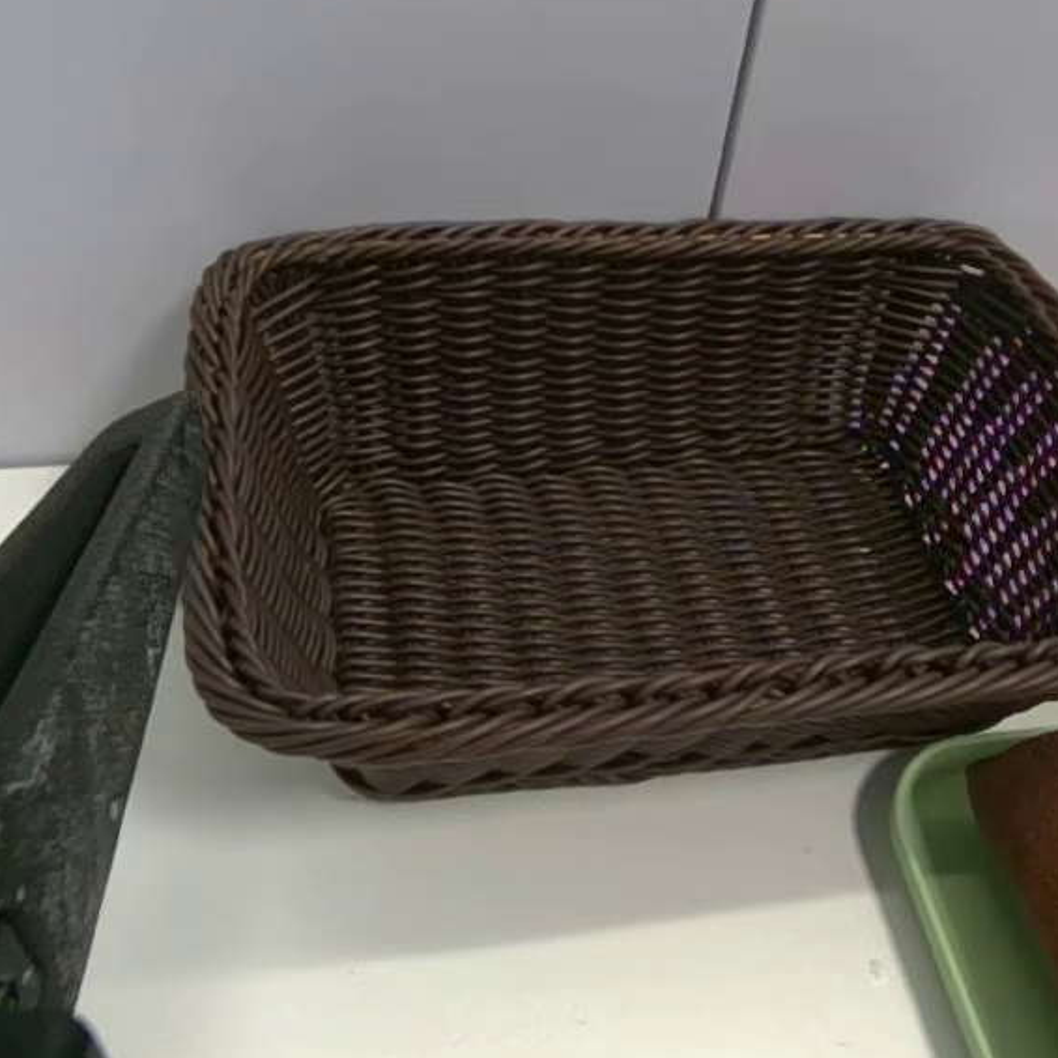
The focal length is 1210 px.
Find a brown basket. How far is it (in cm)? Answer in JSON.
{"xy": [657, 514], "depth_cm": 46.8}
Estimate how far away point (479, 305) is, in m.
0.431
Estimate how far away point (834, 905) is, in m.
0.373
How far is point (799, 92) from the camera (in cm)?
41.0
